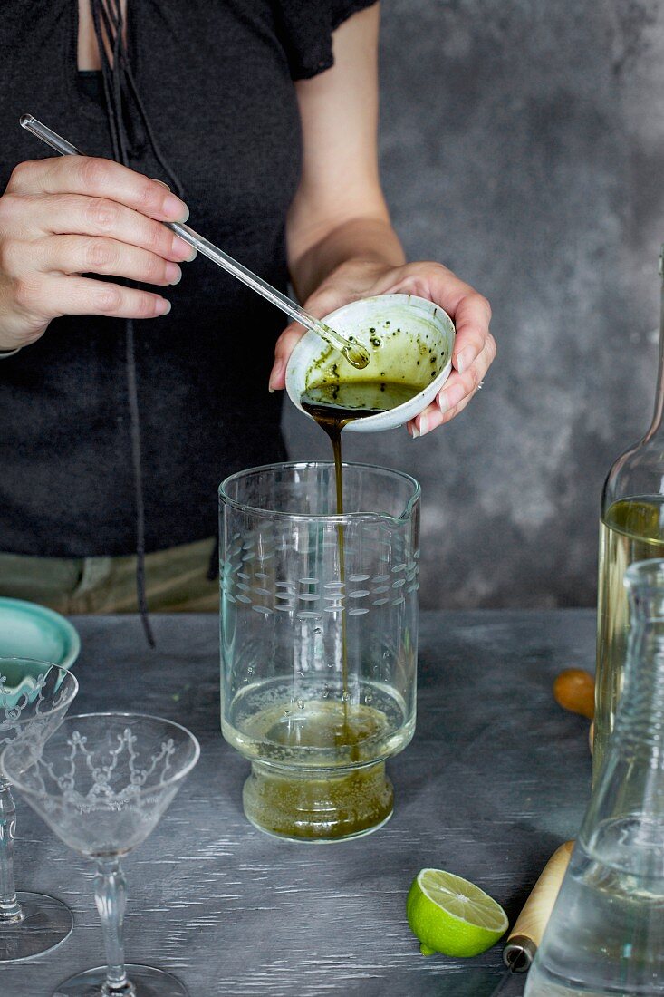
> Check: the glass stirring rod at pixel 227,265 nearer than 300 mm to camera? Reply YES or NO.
NO
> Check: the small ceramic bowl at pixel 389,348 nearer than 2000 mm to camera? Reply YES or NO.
YES
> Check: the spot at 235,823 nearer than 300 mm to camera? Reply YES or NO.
NO
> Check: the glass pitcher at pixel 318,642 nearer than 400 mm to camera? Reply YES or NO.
NO
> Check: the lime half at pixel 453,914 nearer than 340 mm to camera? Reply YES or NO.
NO
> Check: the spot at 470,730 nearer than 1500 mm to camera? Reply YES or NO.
YES
